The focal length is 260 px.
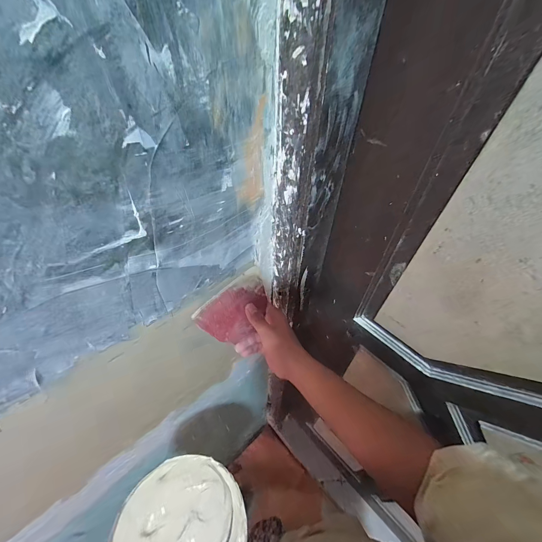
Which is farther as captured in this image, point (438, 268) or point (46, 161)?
point (438, 268)

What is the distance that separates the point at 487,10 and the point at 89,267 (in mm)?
389

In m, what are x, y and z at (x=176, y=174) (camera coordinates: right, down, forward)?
(-0.090, -0.092, 0.251)

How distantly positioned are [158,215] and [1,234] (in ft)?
0.37

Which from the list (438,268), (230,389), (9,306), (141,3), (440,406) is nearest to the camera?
(141,3)

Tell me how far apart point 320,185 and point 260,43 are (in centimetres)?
15.5

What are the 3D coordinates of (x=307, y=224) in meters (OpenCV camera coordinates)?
(0.050, -0.065, 0.365)

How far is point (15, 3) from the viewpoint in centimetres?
13.6

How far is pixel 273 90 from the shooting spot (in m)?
0.27

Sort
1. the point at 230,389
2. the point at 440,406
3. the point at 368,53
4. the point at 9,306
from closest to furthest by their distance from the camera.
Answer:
1. the point at 9,306
2. the point at 368,53
3. the point at 440,406
4. the point at 230,389

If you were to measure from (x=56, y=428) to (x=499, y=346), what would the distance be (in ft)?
2.15

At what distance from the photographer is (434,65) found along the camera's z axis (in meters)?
0.24

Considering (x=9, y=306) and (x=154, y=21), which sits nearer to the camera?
(x=154, y=21)

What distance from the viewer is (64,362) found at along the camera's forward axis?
0.28 m

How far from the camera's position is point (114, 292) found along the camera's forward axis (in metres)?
0.28

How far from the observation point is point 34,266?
0.21 m

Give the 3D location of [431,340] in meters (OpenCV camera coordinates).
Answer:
(0.250, 0.108, 0.408)

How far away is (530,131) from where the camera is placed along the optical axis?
21.6 centimetres

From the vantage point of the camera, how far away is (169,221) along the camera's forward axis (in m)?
0.27

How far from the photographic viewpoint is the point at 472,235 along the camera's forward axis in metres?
0.29

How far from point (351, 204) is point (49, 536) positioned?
77.5cm

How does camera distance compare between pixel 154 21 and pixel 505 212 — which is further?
pixel 505 212

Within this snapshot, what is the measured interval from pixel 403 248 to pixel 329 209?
0.12m
